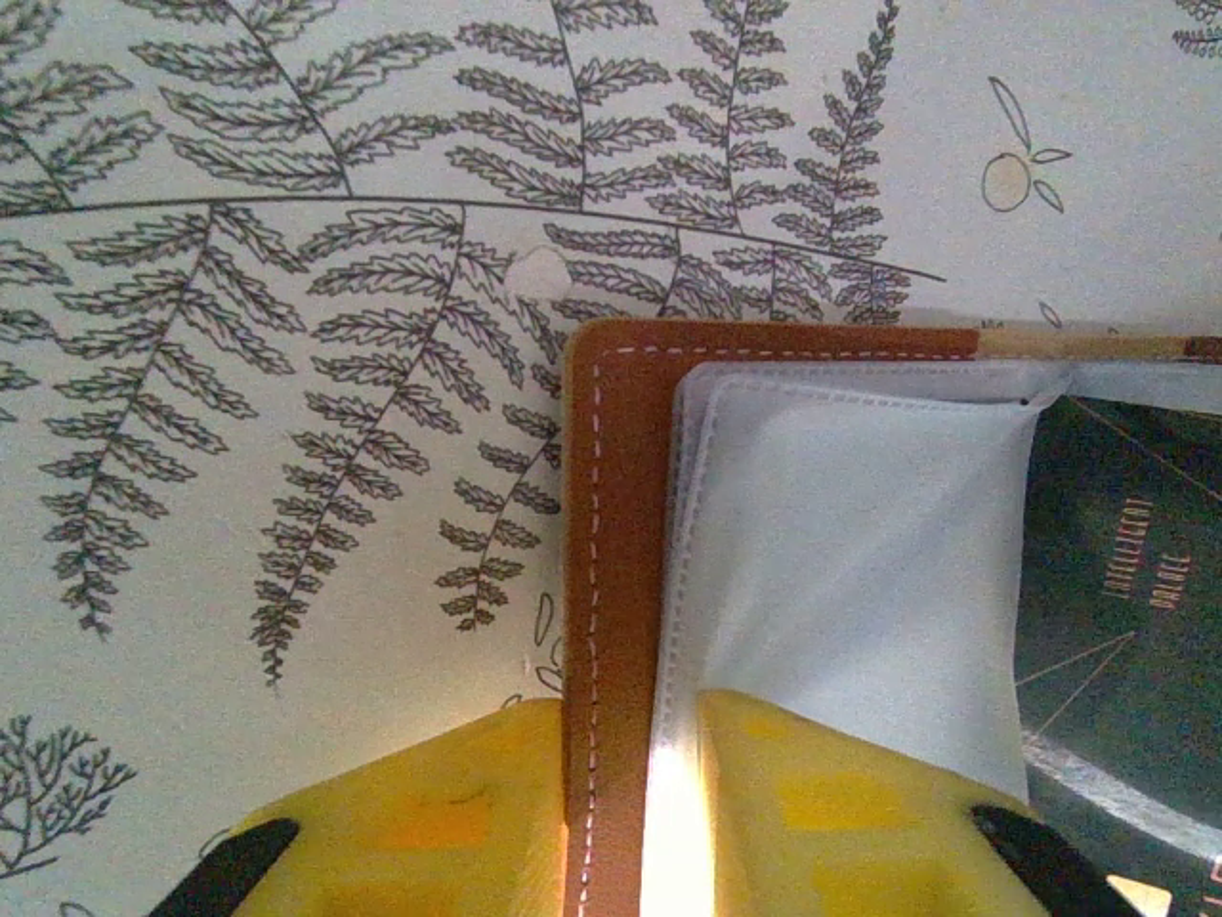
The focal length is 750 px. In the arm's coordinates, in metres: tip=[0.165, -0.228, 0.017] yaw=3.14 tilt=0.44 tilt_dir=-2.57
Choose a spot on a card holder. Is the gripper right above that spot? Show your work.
Card holder: pixel (611, 478)
Where the gripper would land: (627, 725)
Offset right in the picture ≈ -0.001 m
Offset up in the picture ≈ 0.033 m
Picture right, in the arm's axes = (cos(yaw), sin(yaw)) = (cos(3.14), sin(3.14)) = (-1.000, 0.002)
Picture up, in the arm's axes = (-sin(yaw), cos(yaw)) = (-0.002, -1.000)
Move = offset right × picture right + offset up × picture up = -0.001 × (-1.000, 0.002) + 0.033 × (-0.002, -1.000) = (0.001, -0.033) m
Goal = tip + move = (0.165, -0.228) + (0.001, -0.033) = (0.166, -0.261) m
Length of the move = √(0.001² + (-0.033)²) = 0.033 m
Lined up (within 0.02 m)? 0.033 ≥ 0.02, so no
